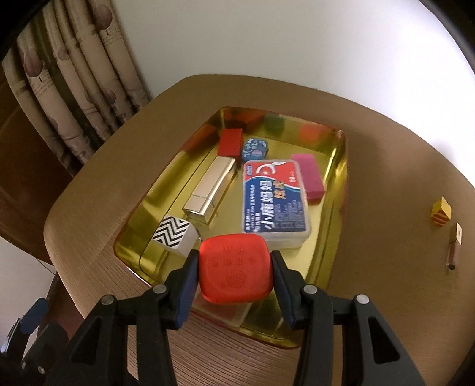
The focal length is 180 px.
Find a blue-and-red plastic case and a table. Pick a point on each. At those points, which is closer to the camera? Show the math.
Blue-and-red plastic case: at (274, 201), depth ≈ 16.6 cm
Table: at (371, 142), depth ≈ 24.9 cm
Depths: 16.6 < 24.9
Closer: blue-and-red plastic case
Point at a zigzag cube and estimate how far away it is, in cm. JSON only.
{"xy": [175, 234], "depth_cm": 16.6}
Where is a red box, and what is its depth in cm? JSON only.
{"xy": [230, 142], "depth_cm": 24.7}
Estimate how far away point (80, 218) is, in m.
0.229
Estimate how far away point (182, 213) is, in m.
0.211
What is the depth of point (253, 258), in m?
0.107
